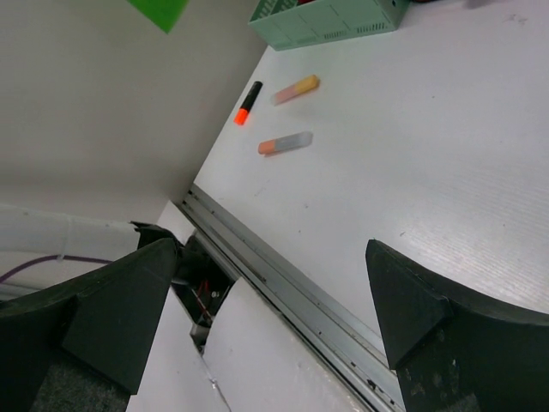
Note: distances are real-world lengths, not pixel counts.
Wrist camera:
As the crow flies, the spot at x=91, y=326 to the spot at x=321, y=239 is 0.390 meters.
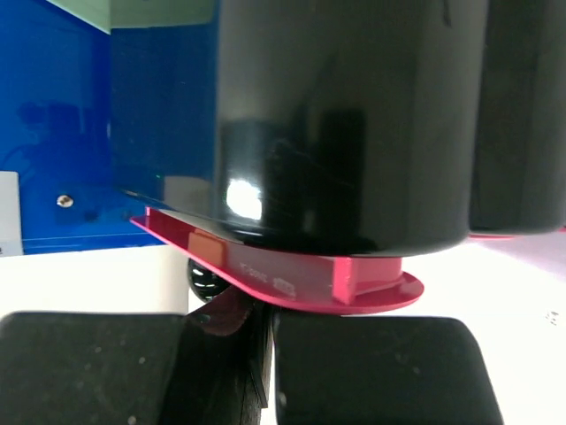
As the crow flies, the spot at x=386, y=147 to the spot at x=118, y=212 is 0.213 meters.
